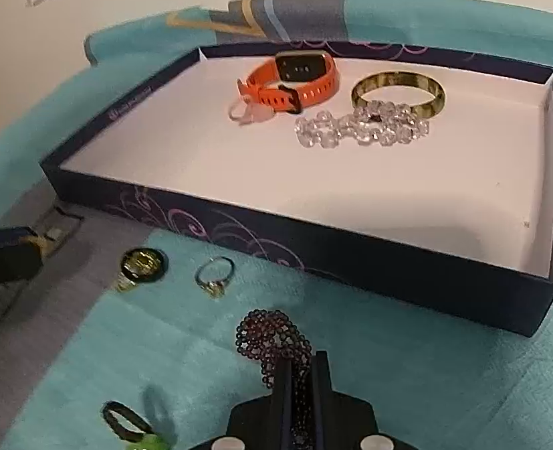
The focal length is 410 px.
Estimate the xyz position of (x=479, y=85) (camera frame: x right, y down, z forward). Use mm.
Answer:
(135, -98, 243)

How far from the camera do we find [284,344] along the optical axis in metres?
0.13

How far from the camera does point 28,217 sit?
0.26 m

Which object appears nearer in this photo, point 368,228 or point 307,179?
point 368,228

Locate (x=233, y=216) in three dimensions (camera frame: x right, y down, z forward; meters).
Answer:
(-0.018, -0.003, 0.167)

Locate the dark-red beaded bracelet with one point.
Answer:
[275, 340]

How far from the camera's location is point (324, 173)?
0.707ft

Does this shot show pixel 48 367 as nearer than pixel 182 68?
Yes

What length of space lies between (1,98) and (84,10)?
1.990 ft

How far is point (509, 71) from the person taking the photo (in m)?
0.23

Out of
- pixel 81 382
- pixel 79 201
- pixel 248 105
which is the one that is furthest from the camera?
pixel 248 105

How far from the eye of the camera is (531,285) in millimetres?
107

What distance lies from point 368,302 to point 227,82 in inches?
10.07

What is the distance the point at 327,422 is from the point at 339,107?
22.2cm

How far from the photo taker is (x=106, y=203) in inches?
8.96

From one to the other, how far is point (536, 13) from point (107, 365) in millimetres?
397

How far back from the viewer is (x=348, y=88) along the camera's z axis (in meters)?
0.28

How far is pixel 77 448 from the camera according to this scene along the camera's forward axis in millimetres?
130
